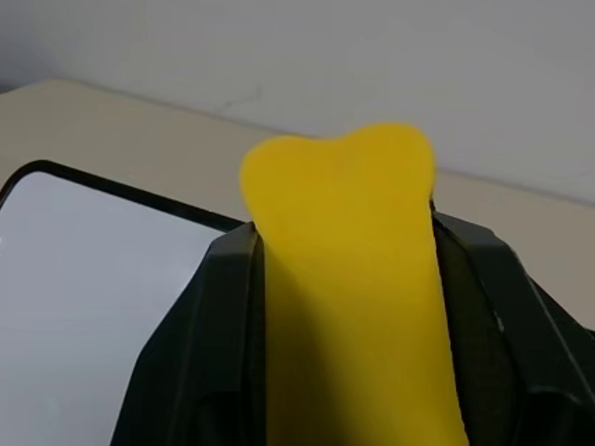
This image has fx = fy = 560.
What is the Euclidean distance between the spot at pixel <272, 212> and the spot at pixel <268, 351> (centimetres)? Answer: roughly 2.3 centimetres
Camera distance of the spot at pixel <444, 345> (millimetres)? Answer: roughly 85 millimetres
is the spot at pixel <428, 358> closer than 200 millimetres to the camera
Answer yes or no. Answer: yes
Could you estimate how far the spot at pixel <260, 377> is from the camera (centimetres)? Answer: roughly 7.9 centimetres
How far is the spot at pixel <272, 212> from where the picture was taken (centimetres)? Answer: roughly 9.5 centimetres
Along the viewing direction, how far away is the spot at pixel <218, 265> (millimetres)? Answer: roughly 82 millimetres
